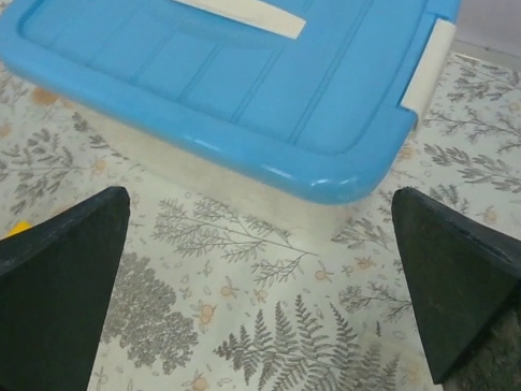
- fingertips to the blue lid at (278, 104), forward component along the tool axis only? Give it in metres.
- 0.135 meters
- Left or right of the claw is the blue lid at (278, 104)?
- right
